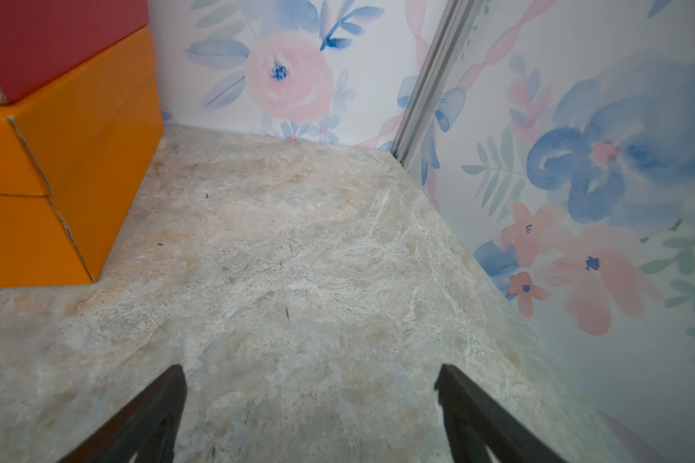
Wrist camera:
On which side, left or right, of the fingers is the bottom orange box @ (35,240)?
left
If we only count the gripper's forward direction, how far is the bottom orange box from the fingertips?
77 millimetres
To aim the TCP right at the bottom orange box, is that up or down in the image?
up
